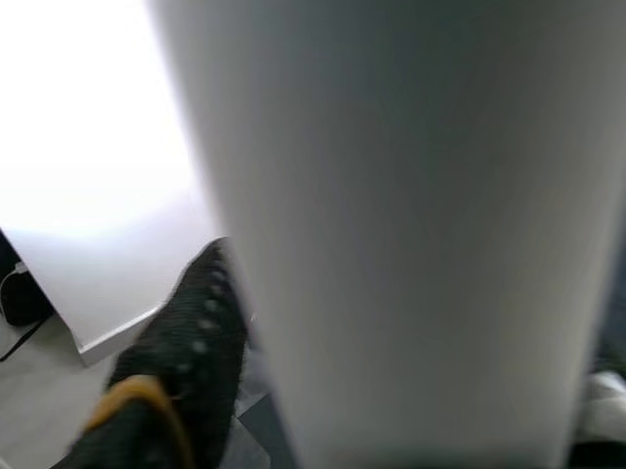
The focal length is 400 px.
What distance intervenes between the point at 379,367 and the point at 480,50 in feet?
0.125

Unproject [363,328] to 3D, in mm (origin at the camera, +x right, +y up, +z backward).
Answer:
(6, -13, -50)

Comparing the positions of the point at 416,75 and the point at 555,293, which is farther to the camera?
the point at 555,293

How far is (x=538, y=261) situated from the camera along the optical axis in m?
0.062

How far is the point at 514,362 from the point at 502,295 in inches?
0.45

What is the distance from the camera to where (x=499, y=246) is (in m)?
0.062

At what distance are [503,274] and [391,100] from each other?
4.2 cm

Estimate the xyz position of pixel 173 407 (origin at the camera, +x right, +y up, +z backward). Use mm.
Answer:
(-28, -35, -77)

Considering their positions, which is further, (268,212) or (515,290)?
(515,290)

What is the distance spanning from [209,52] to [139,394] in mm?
63

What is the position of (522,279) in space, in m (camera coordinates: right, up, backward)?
(0.033, -0.008, -0.063)

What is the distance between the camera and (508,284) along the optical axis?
63mm

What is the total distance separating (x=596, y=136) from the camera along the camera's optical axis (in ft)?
0.190

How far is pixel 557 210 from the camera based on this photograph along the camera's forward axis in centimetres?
6.1

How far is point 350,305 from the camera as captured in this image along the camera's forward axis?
0.161 ft

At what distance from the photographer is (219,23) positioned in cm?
3.4

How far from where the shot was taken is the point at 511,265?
6.3cm

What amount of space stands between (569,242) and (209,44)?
0.059 m

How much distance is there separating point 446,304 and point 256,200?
0.027m

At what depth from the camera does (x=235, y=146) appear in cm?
3.9
